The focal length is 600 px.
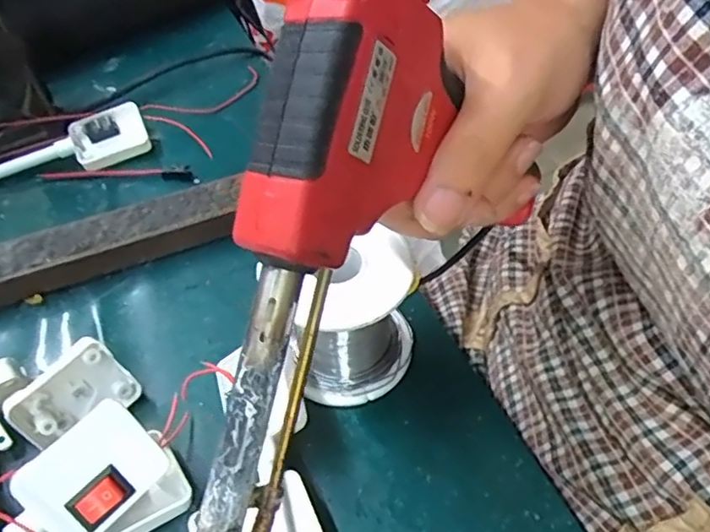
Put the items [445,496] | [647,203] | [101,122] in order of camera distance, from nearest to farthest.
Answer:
[647,203] → [445,496] → [101,122]

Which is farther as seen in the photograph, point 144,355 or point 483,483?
point 144,355

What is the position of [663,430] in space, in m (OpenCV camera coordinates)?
(0.130, 0.069, 0.254)

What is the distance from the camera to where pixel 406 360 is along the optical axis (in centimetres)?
29.3

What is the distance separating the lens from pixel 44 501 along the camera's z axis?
0.721ft

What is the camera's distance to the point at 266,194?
162 mm

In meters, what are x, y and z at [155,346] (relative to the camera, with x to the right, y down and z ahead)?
(-0.103, 0.042, 0.309)

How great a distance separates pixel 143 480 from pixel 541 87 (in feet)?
0.67

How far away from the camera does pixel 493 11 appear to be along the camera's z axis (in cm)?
21.9

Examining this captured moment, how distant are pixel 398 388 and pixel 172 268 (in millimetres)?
148

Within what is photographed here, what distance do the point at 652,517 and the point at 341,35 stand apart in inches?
8.96

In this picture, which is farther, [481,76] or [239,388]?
[481,76]

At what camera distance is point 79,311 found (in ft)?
1.06

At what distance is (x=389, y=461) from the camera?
265 mm

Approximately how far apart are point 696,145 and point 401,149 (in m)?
0.08

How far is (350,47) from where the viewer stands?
0.520 ft

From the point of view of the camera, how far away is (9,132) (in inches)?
15.87

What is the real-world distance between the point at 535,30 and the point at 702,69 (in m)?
0.06

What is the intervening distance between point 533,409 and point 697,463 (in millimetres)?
91

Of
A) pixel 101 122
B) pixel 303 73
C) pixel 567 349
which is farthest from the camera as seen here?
pixel 101 122

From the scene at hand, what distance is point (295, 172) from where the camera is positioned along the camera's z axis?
15.9 centimetres

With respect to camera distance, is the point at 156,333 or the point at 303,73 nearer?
the point at 303,73

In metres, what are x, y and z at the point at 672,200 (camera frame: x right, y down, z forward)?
(0.093, -0.019, 0.176)
